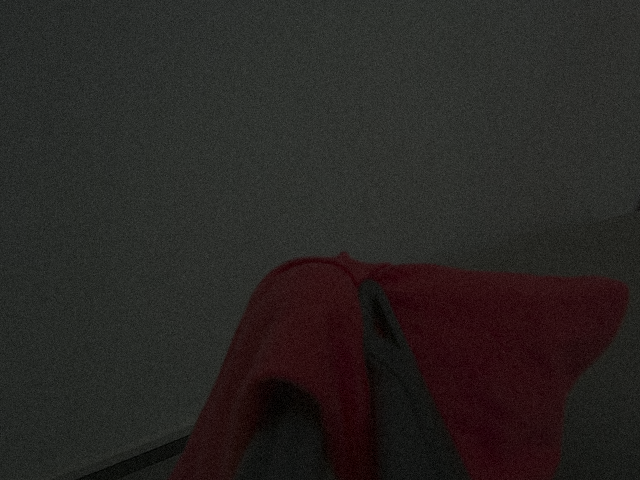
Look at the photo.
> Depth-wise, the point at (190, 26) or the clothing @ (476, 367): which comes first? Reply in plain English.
The clothing @ (476, 367) is nearer the lens.
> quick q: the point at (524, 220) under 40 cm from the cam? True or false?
false
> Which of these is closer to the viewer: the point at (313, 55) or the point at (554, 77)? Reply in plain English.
The point at (313, 55) is nearer the lens.
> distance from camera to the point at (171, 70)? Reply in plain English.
The point at (171, 70) sits about 46.3 cm away.
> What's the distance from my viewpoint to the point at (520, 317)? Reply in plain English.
About 9.2 cm.
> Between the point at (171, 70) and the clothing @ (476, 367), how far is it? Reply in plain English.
The distance is about 49.3 cm.
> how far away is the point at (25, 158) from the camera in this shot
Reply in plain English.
Depth: 42.0 cm.
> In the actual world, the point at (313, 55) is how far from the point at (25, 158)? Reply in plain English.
I'd say 38.0 cm.
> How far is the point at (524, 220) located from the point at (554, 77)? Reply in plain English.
About 36.6 cm.
